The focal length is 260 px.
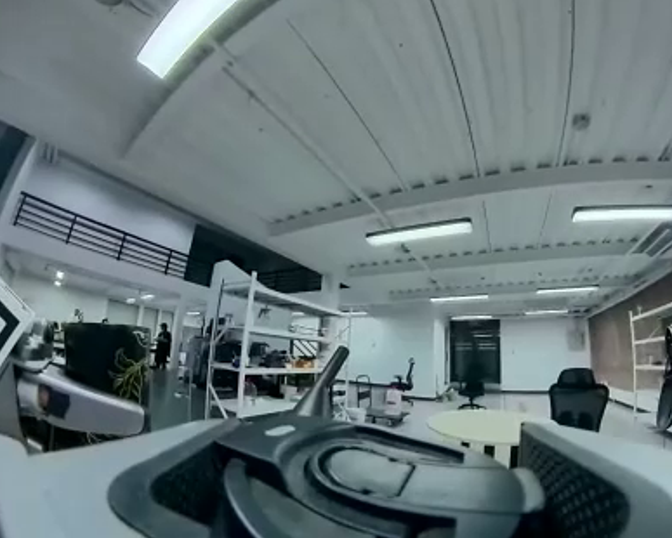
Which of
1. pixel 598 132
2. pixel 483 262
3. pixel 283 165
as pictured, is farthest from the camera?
pixel 483 262

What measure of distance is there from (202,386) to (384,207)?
4856 mm

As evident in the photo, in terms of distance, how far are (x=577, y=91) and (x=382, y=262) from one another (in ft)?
11.720

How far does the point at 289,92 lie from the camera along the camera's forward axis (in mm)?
1637

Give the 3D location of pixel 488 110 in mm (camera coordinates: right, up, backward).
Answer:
(980, 1112, -1476)

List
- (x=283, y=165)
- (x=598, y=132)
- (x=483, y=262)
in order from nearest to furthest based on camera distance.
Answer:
(x=598, y=132), (x=283, y=165), (x=483, y=262)

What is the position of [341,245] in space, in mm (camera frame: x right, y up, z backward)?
(74, 351, -3932)

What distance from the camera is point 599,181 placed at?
57.66 inches

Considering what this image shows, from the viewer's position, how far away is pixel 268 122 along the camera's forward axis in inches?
74.96

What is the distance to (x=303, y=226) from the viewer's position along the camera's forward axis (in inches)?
123.60

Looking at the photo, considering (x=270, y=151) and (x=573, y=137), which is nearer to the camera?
(x=573, y=137)

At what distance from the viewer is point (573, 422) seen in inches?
49.52

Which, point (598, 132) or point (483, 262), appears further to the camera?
point (483, 262)

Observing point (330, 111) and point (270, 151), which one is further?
point (270, 151)

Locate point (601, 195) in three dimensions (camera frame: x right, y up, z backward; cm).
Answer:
(260.9, 85.4, -183.2)

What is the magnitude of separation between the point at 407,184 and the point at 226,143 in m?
1.651

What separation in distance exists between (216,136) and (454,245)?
309.3 centimetres

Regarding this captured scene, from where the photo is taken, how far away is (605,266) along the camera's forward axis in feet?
9.995

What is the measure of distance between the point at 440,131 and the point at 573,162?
3.979ft

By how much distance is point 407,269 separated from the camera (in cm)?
420.6

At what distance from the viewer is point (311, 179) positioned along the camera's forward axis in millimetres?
2557

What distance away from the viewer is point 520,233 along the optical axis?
2853 mm

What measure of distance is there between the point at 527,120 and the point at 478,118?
352 millimetres
